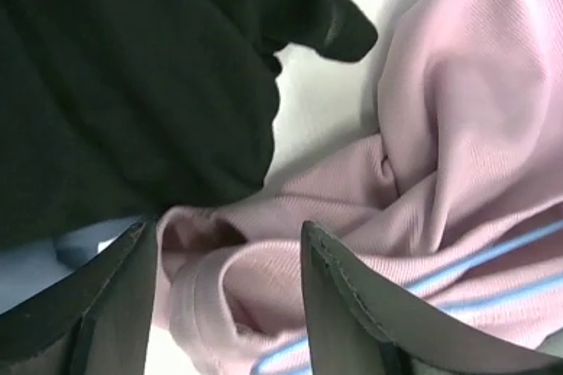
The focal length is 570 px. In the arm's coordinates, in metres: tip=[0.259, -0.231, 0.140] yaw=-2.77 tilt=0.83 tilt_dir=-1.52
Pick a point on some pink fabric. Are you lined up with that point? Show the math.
Pink fabric: pixel (528, 106)
Going straight down, the gripper lands at: (160, 190)
Offset right in the image: about 0.176 m
Offset up in the image: about 0.034 m
Image right, in the arm's axes = (cos(yaw), sin(yaw)) = (cos(-2.77), sin(-2.77)) = (-0.932, -0.363)
Image up, in the arm's axes = (-sin(yaw), cos(yaw)) = (0.363, -0.932)
Move = offset right * image right + offset up * image up = 0.176 * (-0.932, -0.363) + 0.034 * (0.363, -0.932) = (-0.152, -0.096) m
New position = tip + move = (0.259, -0.231) + (-0.152, -0.096) = (0.107, -0.327) m
Length of the move = sqrt((-0.152)^2 + (-0.096)^2) = 0.180 m
Lined up (within 0.02 m)? 0.180 >= 0.02, so no
